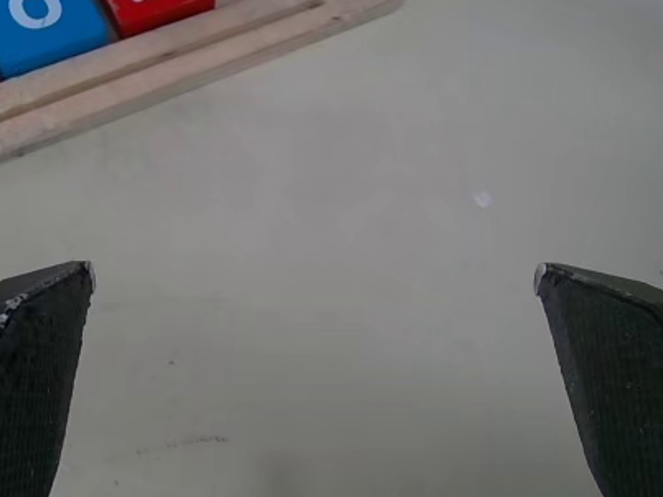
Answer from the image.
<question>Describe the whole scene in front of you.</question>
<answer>My two dark gripper fingers are open at the left and right edges of the view, with nothing between them but a pale, slightly marked surface. At the top left, a light wooden frame runs at an angle, with parts of a blue block and a red block beside it.</answer>
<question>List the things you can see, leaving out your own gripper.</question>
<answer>blue block, red block, wooden rack, pale tabletop</answer>
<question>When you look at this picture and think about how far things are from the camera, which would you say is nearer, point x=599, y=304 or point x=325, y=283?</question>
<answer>point x=599, y=304</answer>
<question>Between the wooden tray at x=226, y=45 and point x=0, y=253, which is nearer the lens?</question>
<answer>point x=0, y=253</answer>
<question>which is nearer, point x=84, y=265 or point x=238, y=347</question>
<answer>point x=84, y=265</answer>
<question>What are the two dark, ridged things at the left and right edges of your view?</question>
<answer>They are the fingers of my gripper.</answer>
